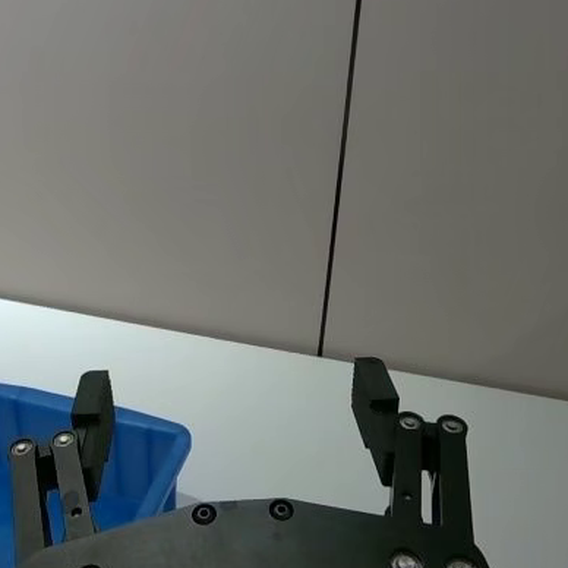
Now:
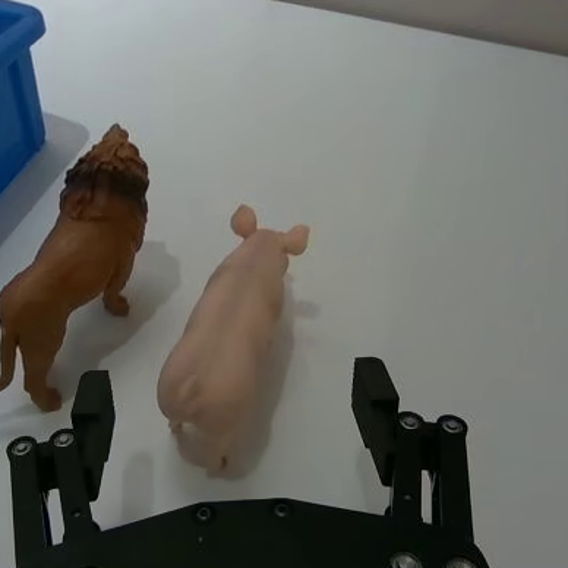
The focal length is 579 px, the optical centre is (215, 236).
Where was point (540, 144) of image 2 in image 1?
out of view
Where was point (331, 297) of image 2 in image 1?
out of view
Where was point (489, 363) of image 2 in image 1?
out of view
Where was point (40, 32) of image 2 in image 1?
[190, 448]
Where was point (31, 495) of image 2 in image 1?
on the gripper
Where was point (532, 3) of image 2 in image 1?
[537, 363]
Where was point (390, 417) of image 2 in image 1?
on the gripper
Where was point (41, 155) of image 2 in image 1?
hidden
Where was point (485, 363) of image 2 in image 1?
out of view
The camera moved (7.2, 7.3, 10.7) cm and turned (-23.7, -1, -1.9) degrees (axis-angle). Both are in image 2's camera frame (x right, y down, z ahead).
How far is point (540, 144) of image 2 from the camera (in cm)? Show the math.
Same point in image 1: out of view, so can't triangulate
Depth ≈ 33.9 cm
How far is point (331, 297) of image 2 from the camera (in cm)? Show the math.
Same point in image 1: out of view, so can't triangulate
Depth ≈ 25.7 cm
